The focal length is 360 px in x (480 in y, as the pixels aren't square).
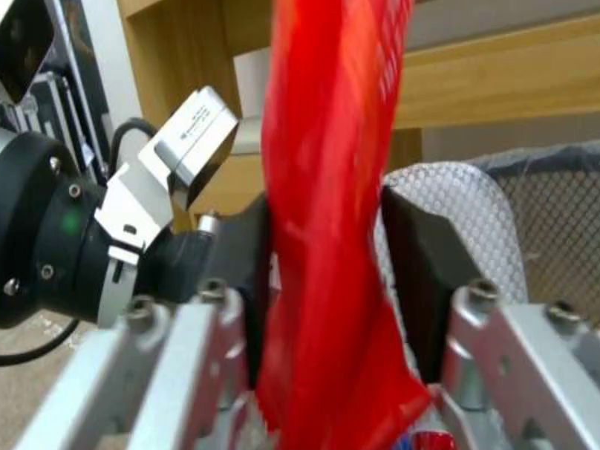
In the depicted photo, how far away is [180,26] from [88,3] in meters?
1.07

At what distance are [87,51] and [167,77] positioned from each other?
112.8cm

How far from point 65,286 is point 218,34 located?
3.711 ft

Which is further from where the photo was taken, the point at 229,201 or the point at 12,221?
the point at 229,201

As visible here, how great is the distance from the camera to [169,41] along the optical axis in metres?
1.04

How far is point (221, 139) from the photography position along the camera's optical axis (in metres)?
0.17

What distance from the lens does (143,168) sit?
0.518 ft

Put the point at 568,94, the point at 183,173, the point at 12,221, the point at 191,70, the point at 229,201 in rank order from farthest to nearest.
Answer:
the point at 191,70 → the point at 229,201 → the point at 568,94 → the point at 183,173 → the point at 12,221

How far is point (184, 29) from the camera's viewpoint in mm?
1075

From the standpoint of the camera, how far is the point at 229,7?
111.9 cm

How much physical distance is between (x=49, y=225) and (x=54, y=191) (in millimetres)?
11

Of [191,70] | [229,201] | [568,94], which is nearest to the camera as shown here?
[568,94]

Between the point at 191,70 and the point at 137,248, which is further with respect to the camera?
the point at 191,70

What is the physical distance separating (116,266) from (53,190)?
3.6 centimetres

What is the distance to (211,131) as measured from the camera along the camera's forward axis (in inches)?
6.75

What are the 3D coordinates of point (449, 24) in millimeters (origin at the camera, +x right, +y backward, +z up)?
(389, -924, 391)

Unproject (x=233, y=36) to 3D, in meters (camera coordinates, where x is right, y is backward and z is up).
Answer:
(-0.210, -1.141, 0.449)

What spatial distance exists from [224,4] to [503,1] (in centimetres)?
78.5

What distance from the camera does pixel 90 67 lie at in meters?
1.86

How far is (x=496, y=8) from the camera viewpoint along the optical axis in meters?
0.86

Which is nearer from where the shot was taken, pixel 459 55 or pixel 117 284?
pixel 117 284

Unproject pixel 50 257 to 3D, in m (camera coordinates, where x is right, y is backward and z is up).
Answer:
(-0.096, -0.138, -0.009)

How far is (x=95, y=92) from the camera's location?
1.88 m
